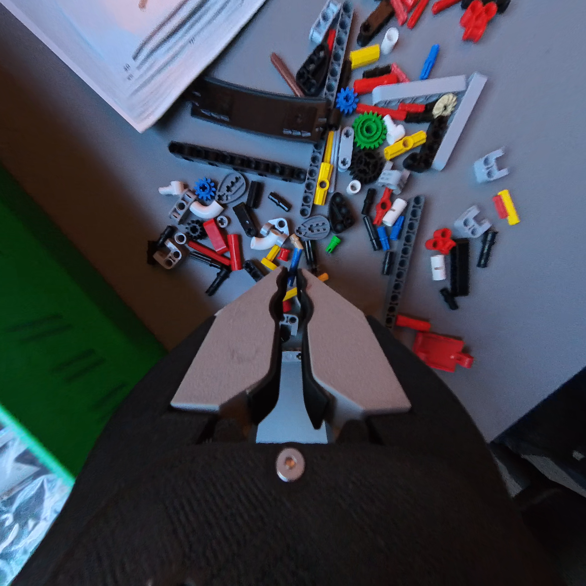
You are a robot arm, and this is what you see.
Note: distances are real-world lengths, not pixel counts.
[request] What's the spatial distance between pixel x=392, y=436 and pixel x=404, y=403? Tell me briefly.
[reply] The distance is about 1.0 centimeters.
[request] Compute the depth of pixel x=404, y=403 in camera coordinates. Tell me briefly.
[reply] About 6.5 centimeters.
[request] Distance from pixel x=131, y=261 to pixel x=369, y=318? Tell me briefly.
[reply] The distance is about 16.8 centimeters.
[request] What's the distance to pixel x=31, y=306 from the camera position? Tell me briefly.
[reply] Approximately 11.1 centimeters.
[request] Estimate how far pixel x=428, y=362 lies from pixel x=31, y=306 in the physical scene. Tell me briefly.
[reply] Approximately 23.1 centimeters.
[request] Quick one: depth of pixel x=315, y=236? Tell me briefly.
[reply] Looks like 16.5 centimeters.
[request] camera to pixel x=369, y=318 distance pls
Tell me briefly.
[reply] About 9.4 centimeters from the camera.
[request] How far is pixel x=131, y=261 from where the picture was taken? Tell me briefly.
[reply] Somewhere near 17.4 centimeters.
